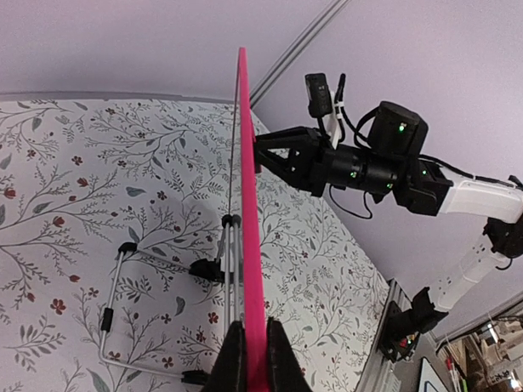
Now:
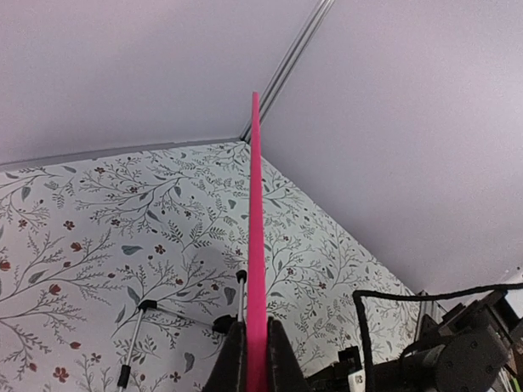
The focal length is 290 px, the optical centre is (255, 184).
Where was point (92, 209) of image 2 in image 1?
[100, 148]
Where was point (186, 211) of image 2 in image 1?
[189, 163]
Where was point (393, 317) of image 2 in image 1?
[363, 297]
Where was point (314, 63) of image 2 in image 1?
[329, 44]
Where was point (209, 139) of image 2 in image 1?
[216, 98]
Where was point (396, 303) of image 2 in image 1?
[368, 284]
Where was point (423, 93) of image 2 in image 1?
[428, 94]
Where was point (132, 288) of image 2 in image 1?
[133, 229]
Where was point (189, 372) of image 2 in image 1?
[179, 315]
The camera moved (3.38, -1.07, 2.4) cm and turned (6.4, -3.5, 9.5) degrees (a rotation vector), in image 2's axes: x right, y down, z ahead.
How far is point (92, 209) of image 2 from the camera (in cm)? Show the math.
In image 1: (100, 148)
Lens distortion: too large to triangulate
Estimated depth ≈ 40.1 cm
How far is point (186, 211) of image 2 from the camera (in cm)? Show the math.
In image 1: (189, 163)
Lens distortion: small
Corrected for the turn = (189, 163) rotated by (-6.4, 3.5, -9.5) degrees = (207, 205)
Shift in x = 207 - 186 = 21 px
Pixels from centre = 207 - 255 = -48 px
Depth = (focal length · move right - pixels from centre · move ahead) / shift = (290 · 3.38 - (-48) · 2.4) / 21 = (980.2 - (-115.2)) / 21 = 1095.4 / 21 = 52.2 cm
